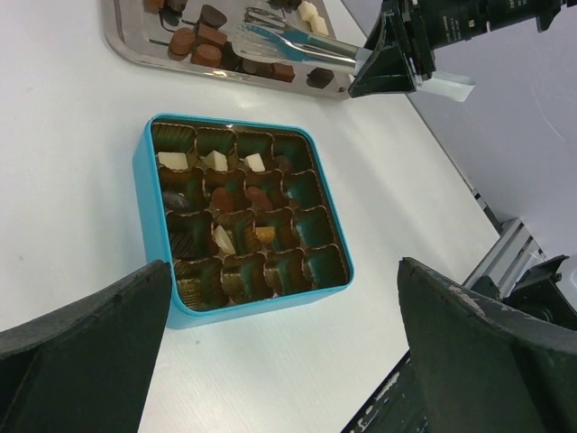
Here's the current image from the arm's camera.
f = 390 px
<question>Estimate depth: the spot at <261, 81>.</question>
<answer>Depth: 50.1 cm.</answer>
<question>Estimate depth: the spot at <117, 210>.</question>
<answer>Depth: 34.9 cm.</answer>
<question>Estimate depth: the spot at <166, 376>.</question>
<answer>Depth: 31.6 cm.</answer>
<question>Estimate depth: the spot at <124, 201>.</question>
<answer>Depth: 35.5 cm.</answer>
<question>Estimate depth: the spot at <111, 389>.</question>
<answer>Depth: 9.7 cm.</answer>
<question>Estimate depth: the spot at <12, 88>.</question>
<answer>Depth: 34.3 cm.</answer>
